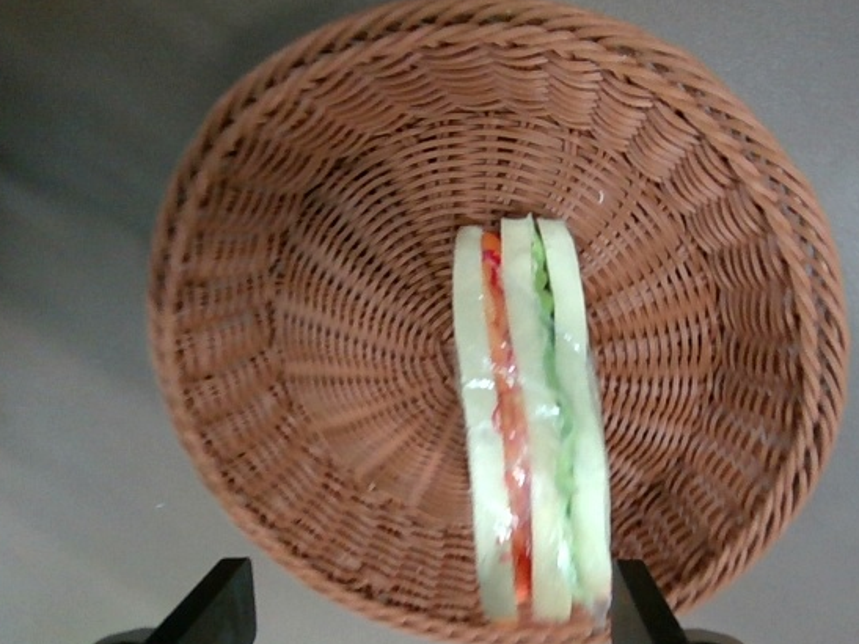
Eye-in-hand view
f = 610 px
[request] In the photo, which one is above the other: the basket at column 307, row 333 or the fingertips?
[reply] The basket at column 307, row 333 appears above the fingertips in the photo.
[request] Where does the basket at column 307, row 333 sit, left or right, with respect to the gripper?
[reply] Going by the photo, left.
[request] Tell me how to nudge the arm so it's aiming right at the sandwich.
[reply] Move the gripper 0.029 m to the right and 0.023 m up.
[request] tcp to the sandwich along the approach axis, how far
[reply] 0.058 m forward.
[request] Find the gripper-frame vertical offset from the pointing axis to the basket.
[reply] Offset is 0.047 m up.
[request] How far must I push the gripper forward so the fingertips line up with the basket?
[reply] About 0.151 m, forward only.
